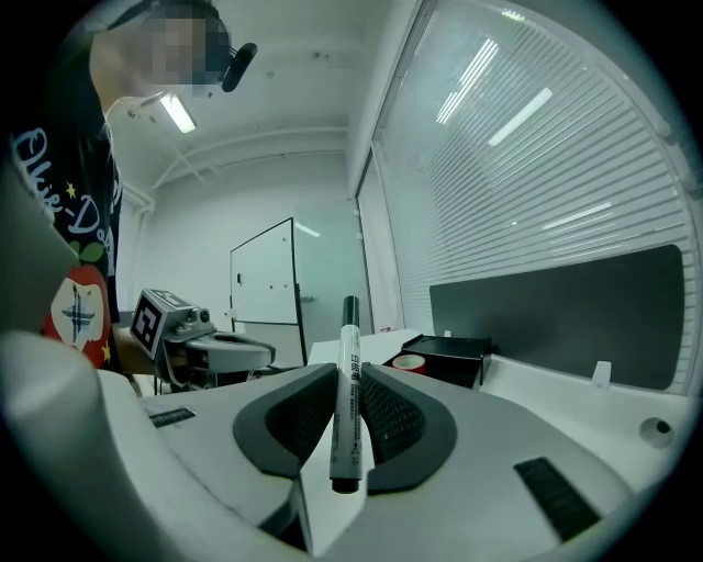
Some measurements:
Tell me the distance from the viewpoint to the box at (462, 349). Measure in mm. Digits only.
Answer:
380
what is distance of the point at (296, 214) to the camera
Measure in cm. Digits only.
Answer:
210.1
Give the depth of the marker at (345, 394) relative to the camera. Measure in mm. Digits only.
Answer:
99
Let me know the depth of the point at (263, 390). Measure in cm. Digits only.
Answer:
6.3
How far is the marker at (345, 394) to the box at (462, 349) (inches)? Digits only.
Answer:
16.9
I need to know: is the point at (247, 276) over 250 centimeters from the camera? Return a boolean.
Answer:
false
